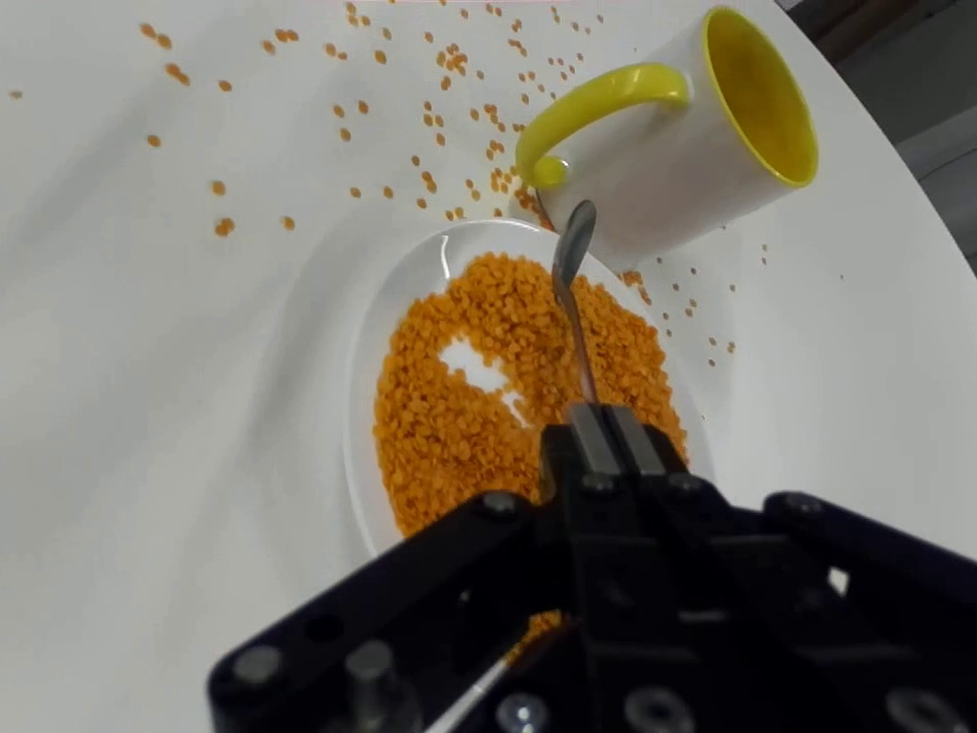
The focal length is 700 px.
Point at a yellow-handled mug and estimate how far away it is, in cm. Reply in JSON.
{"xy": [662, 177], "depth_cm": 28.4}
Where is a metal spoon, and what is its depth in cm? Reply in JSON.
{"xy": [574, 243], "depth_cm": 24.7}
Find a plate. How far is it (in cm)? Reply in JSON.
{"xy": [359, 437], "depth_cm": 21.6}
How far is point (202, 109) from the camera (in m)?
0.232
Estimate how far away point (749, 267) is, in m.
0.439
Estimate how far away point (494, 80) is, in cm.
33.6
